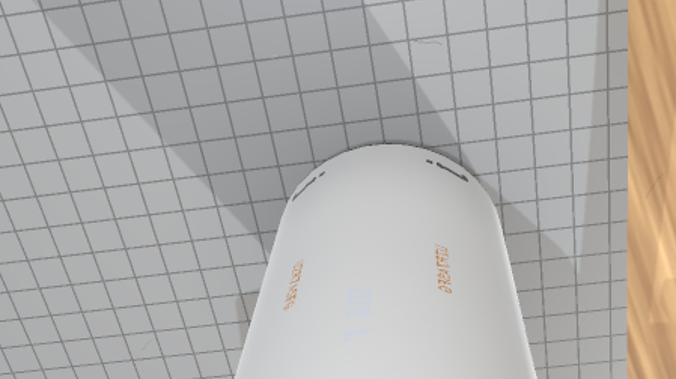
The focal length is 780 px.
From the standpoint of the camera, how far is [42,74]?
0.718ft

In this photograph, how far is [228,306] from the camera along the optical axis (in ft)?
0.815

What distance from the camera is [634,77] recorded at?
8.20 inches

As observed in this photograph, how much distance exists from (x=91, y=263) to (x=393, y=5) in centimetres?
12.3

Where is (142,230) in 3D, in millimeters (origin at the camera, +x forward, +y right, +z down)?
(238, -59, 13)

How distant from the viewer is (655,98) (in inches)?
8.29

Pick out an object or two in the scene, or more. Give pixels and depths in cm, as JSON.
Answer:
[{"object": "can", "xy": [386, 339], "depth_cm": 13.5}]

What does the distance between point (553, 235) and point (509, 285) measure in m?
0.057

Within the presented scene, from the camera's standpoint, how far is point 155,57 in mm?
214

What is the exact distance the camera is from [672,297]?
0.781 feet

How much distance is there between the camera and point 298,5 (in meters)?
0.205

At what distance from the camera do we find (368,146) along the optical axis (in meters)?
0.215

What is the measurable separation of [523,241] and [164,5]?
0.398 feet

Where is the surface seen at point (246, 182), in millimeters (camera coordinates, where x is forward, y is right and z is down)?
(229, -27, -2)
